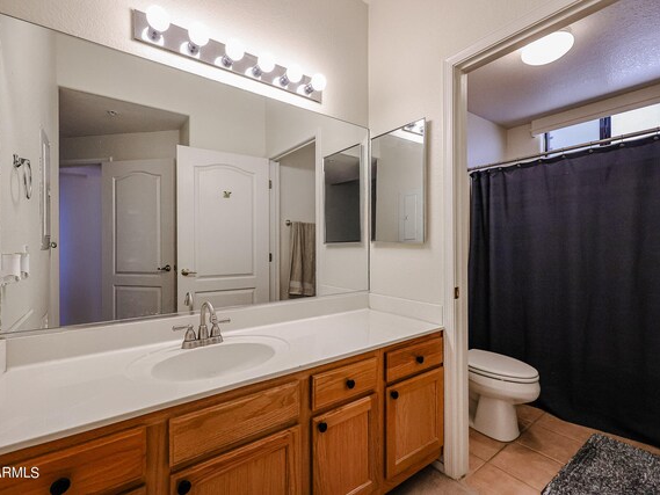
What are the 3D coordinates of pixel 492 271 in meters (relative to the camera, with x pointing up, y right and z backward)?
(-0.20, 1.32, -2.63)

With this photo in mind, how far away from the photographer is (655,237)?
1904mm

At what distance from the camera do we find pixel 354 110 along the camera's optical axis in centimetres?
196

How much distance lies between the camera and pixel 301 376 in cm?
109

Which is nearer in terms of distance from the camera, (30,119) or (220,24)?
(30,119)

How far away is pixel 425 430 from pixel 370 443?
1.18 ft

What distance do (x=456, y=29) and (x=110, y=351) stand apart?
2035 mm

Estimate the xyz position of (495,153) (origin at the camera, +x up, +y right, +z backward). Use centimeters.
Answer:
(97, 171, -333)

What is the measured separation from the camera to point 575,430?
2.04m

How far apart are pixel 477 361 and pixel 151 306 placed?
191cm

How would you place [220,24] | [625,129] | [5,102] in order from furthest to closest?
1. [625,129]
2. [220,24]
3. [5,102]

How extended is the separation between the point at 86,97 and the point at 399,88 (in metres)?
1.48

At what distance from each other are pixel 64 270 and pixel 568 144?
393 cm

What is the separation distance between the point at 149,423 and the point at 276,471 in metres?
0.45

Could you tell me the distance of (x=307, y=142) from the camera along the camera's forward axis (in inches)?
71.2

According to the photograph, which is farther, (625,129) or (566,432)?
(625,129)

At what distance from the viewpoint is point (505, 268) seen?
2.57 metres

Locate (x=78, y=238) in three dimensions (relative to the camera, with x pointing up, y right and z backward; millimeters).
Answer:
(35, -940, -1196)

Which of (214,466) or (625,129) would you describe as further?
(625,129)

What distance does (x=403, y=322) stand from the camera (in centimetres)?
165

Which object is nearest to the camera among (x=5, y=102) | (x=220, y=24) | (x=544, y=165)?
(x=5, y=102)

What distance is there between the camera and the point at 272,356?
1239 mm

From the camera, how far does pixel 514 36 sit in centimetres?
134
